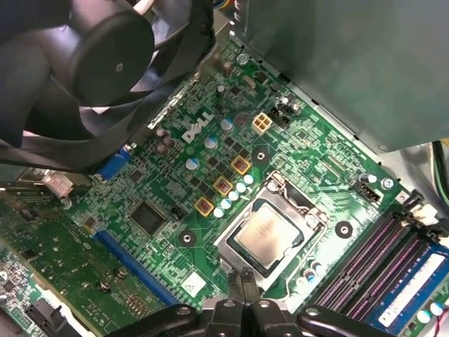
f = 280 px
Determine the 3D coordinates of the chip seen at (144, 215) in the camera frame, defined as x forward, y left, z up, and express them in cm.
[18.9, 5.5, -3.0]

